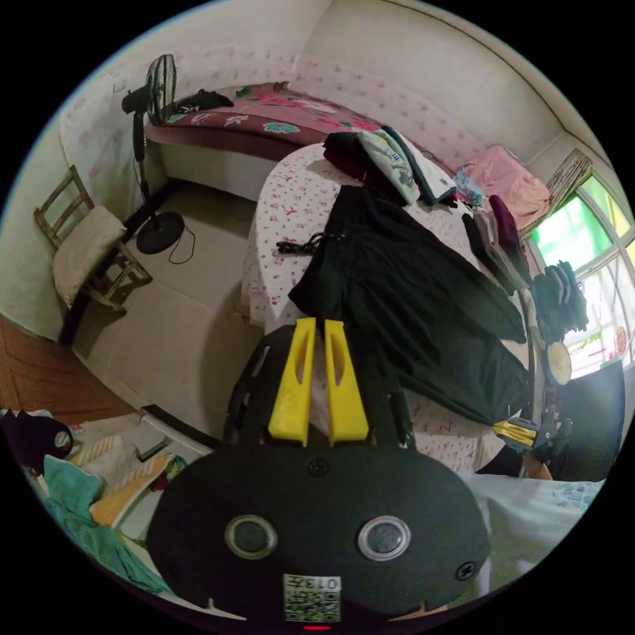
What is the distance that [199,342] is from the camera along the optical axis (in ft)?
2.872

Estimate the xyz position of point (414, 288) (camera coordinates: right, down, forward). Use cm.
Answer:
(19.0, -6.7, 34.0)

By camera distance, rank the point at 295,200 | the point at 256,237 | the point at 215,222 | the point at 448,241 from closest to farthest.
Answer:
the point at 256,237 < the point at 295,200 < the point at 448,241 < the point at 215,222

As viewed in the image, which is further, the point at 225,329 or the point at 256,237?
the point at 225,329

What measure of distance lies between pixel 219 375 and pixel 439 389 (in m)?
0.958

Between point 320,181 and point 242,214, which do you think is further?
point 242,214

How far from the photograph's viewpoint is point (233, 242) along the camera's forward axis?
1.085 metres

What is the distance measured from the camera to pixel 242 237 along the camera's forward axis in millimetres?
1114

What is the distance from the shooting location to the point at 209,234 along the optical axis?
104.9 cm

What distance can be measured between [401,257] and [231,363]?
3.009 ft

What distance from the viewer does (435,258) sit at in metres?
0.407

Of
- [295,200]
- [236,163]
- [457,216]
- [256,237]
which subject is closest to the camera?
[256,237]

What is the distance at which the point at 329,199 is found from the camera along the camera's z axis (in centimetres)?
36.3

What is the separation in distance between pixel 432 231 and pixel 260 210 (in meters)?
0.495

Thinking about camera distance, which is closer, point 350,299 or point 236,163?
point 350,299

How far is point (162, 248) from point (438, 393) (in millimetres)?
1525

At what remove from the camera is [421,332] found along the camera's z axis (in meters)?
0.303

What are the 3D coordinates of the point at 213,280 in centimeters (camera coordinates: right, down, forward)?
(-62.6, -25.0, 98.8)

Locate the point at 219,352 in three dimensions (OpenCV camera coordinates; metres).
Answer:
(-0.532, 0.162, 0.899)

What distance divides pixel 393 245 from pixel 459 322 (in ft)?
0.760

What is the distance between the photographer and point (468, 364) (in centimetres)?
32.7

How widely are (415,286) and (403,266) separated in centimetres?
4.7

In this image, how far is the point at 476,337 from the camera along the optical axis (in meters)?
0.361
